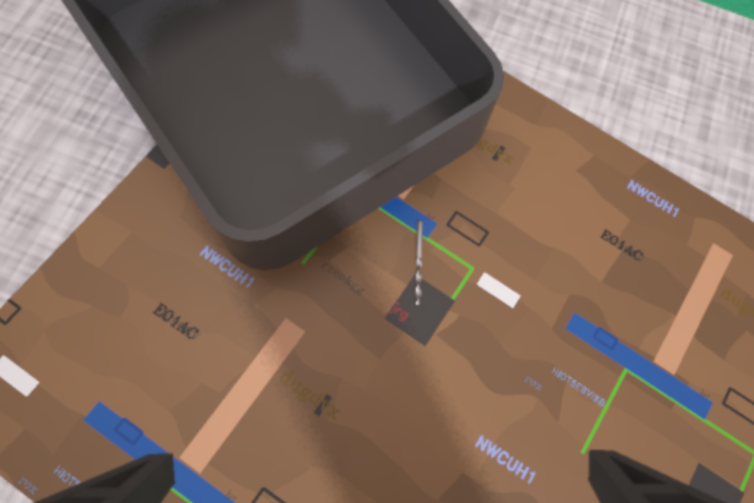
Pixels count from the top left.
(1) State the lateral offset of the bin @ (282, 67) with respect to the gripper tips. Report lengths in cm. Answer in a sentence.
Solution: I need to move sideways to line up with the bin @ (282, 67), and the move is 8.9 cm left.
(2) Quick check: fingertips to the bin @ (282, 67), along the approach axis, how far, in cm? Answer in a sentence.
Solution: The fingertips would draw even with the bin @ (282, 67) after a forward move of 31.7 cm.
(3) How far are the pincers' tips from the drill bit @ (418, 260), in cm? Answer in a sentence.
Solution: Measured at the fingertips, my distance to the drill bit @ (418, 260) is 26.5 cm.
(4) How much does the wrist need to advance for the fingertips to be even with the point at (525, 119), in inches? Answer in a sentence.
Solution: The remaining forward travel before the fingers are even with the point at (525, 119) is 12.7 in.
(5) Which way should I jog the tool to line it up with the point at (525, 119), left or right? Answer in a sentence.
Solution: To reach the point at (525, 119), the hand has to go right.
